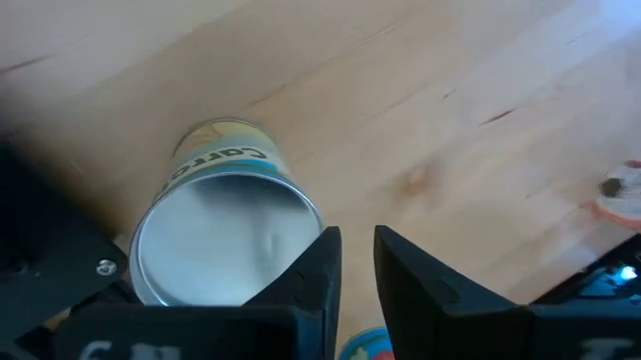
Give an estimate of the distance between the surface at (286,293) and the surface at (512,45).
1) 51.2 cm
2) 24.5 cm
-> 2
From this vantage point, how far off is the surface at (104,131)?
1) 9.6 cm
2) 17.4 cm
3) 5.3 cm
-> 2
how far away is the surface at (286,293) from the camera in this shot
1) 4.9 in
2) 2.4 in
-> 2
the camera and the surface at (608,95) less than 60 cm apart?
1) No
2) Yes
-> 2
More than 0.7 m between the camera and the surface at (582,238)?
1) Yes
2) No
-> 2
